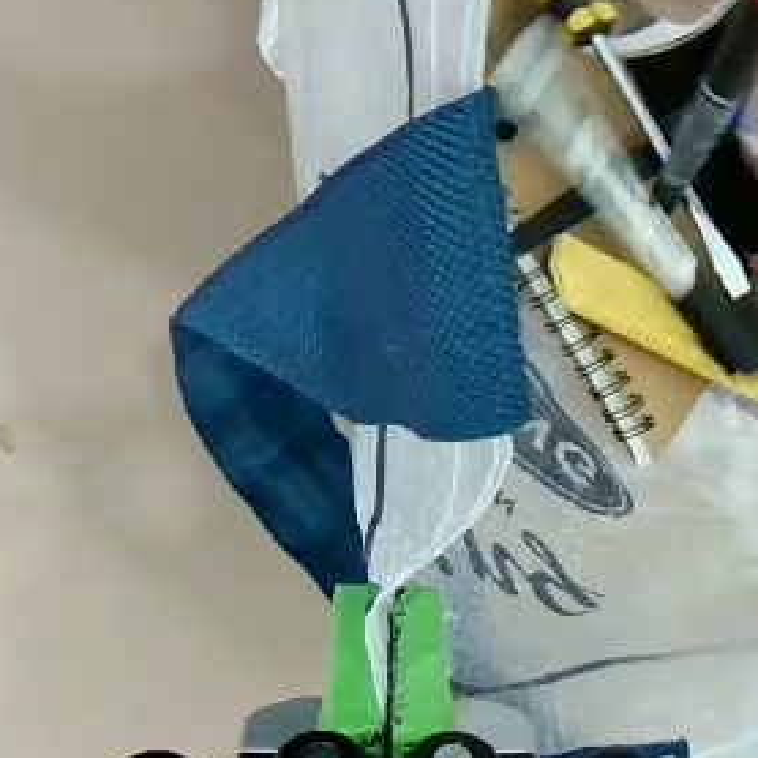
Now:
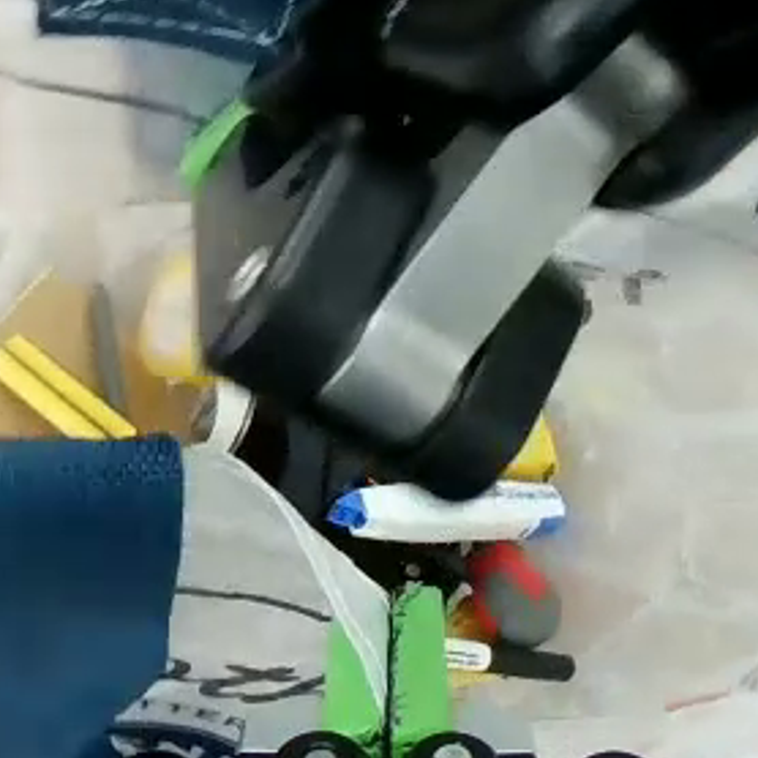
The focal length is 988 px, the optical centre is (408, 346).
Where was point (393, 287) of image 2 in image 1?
moved
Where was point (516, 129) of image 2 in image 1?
moved
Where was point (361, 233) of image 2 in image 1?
moved
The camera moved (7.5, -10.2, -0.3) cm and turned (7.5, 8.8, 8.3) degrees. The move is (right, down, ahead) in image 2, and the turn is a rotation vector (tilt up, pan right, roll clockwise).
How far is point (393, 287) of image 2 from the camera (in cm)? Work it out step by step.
Match in image 1: it moved, so can't triangulate
Estimated depth: about 7.6 cm
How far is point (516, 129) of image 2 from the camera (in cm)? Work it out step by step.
Match in image 1: it moved, so can't triangulate
Estimated depth: about 7.2 cm
